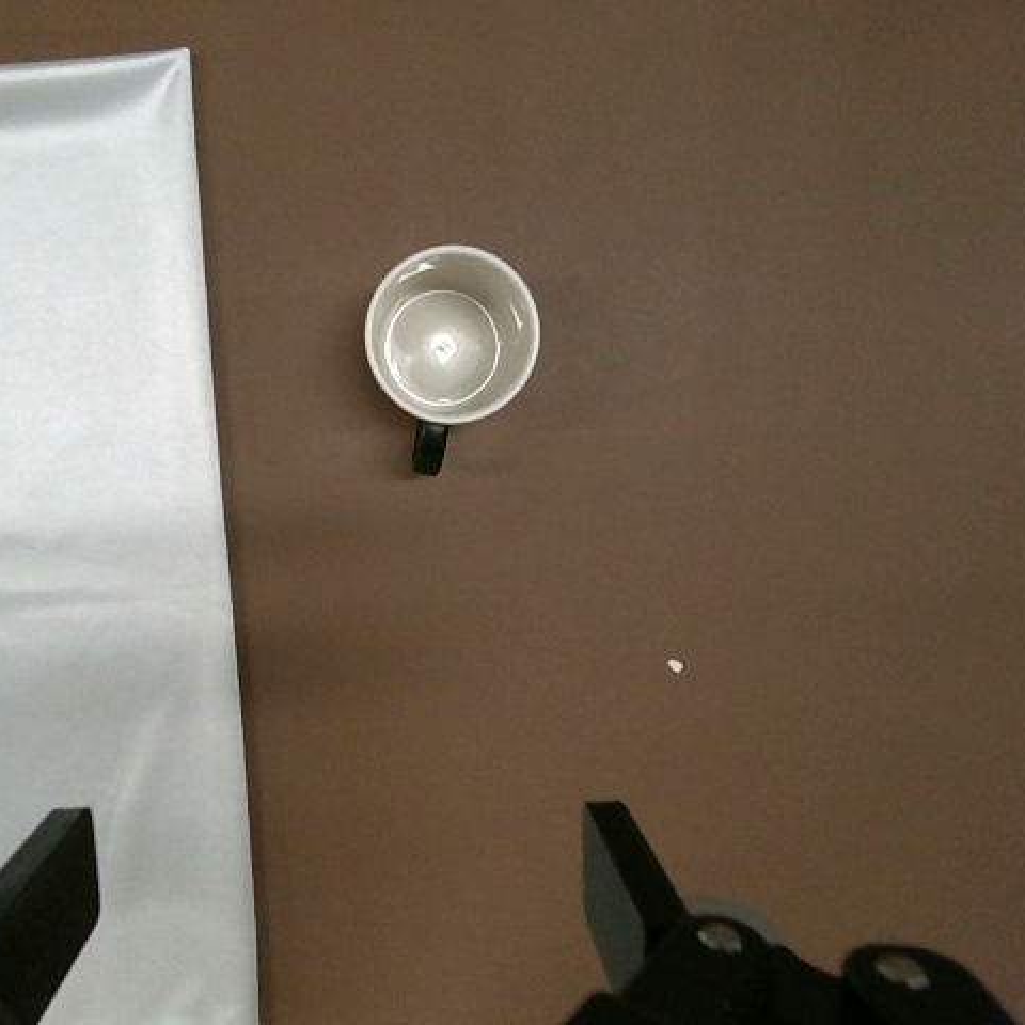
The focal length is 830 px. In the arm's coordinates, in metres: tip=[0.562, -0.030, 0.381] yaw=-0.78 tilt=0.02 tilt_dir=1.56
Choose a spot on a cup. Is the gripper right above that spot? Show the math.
Cup: pixel (449, 332)
Going straight down, the gripper lands at: (383, 548)
Gap right in the image ≈ 0.044 m
Gap up in the image ≈ 0.139 m
Image right, in the arm's axes = (cos(yaw), sin(yaw)) = (cos(-0.78), sin(-0.78)) = (0.711, -0.703)
Image up, in the arm's axes = (-sin(yaw), cos(yaw)) = (0.703, 0.711)
Move = gap right * image right + gap up * image up = 0.044 * (0.711, -0.703) + 0.139 * (0.703, 0.711) = (0.129, 0.068) m
Goal = tip + move = (0.562, -0.030) + (0.129, 0.068) = (0.691, 0.038) m
Distance to move = sqrt(0.129^2 + 0.068^2) = 0.146 m
Lined up (within 0.02 m)? 0.146 >= 0.02, so no
